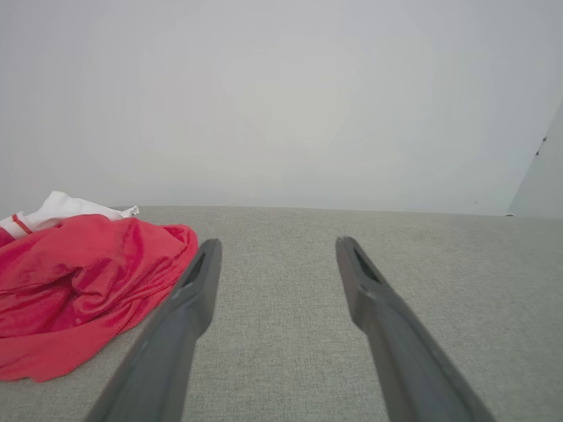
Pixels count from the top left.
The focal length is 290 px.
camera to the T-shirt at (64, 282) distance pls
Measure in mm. 240
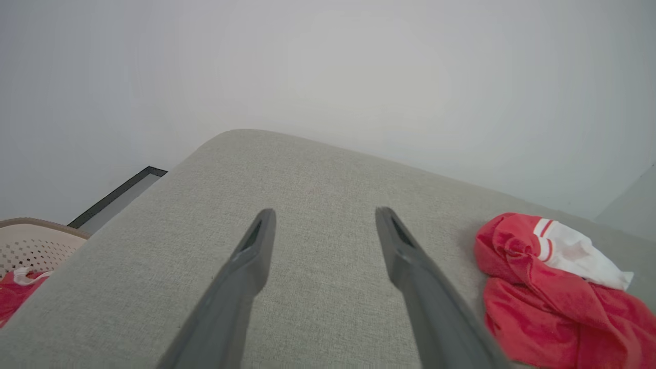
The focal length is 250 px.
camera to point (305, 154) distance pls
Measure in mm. 450
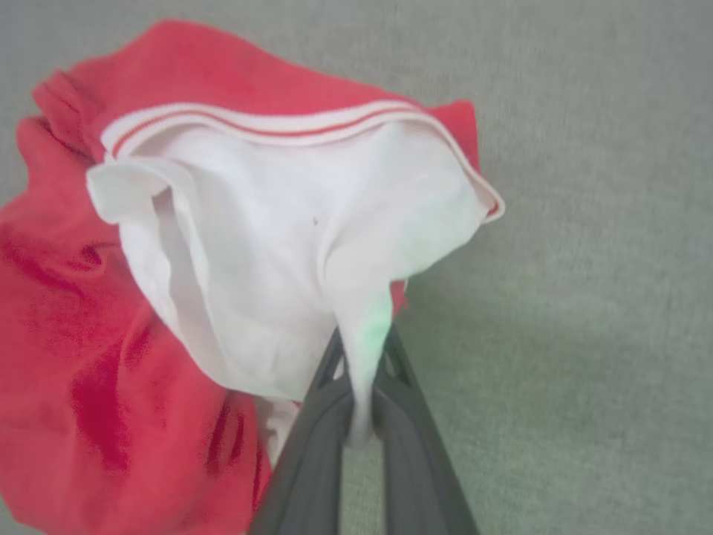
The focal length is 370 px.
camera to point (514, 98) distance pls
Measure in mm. 190
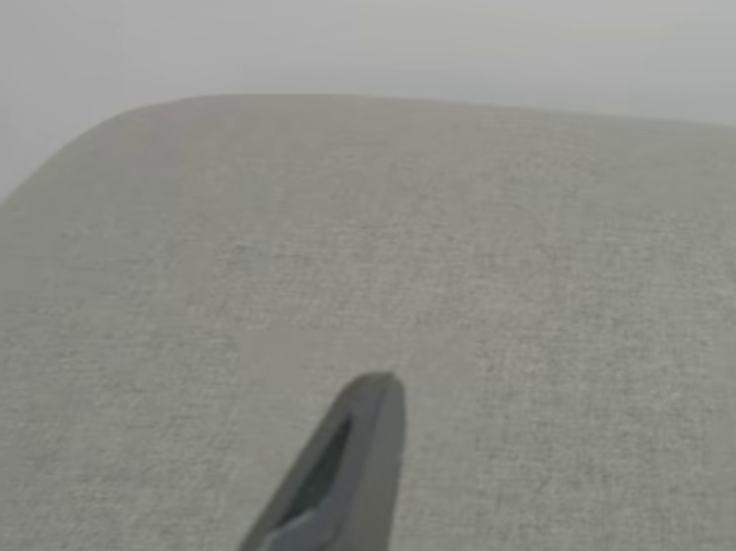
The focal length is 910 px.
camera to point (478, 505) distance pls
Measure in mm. 269
